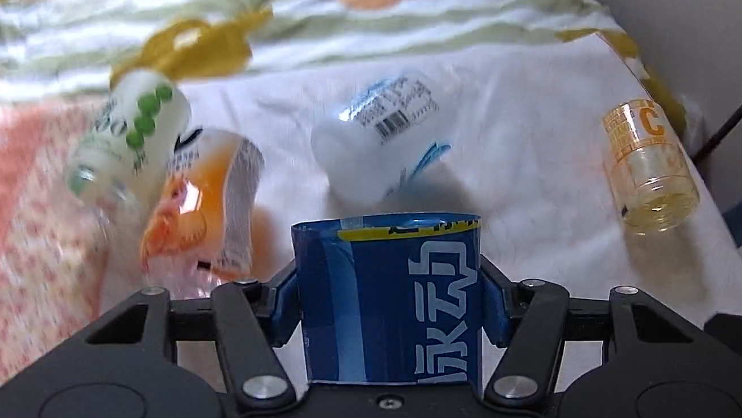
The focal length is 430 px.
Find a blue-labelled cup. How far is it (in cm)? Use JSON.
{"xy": [388, 288], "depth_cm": 10.7}
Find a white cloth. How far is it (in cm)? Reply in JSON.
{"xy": [523, 162], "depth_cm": 29.5}
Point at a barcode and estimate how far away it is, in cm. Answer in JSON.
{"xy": [397, 121], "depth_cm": 23.2}
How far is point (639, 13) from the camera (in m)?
0.84
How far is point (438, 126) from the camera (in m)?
0.25
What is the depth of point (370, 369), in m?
0.11
